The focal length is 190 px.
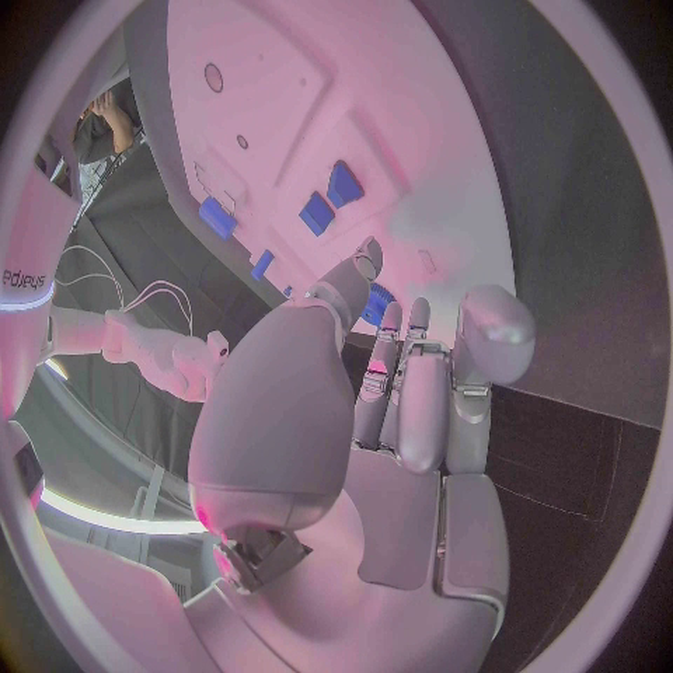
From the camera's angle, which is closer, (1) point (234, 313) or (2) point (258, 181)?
(2) point (258, 181)

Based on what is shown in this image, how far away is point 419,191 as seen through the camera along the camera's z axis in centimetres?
9.7

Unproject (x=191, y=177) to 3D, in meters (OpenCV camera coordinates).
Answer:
(-0.256, -0.221, 0.223)

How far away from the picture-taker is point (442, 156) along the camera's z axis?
0.074 meters

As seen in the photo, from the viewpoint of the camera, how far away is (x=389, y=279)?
178mm

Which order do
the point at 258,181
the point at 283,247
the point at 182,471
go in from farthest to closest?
the point at 182,471
the point at 283,247
the point at 258,181

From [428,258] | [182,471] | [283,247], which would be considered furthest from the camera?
[182,471]

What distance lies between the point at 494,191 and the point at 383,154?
63 millimetres

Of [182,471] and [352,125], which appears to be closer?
[352,125]

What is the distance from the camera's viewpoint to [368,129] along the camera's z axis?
8.1 cm

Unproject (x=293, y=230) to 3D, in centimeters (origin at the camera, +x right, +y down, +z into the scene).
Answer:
(-5.3, -9.9, 20.2)

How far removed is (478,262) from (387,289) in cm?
9.5

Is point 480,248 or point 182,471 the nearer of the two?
point 480,248

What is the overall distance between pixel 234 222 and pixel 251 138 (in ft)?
0.608

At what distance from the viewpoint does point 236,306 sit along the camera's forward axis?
1217 millimetres

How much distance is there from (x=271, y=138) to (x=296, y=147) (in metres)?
0.023

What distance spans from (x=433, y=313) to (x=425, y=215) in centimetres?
8.9

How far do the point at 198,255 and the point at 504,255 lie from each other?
1480mm

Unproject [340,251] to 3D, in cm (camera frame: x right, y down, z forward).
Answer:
(0.0, -7.1, 18.9)

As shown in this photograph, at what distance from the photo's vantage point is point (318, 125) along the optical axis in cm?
9.4

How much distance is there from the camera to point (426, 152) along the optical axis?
0.077 meters

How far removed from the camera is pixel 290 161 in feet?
0.419

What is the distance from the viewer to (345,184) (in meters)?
0.105
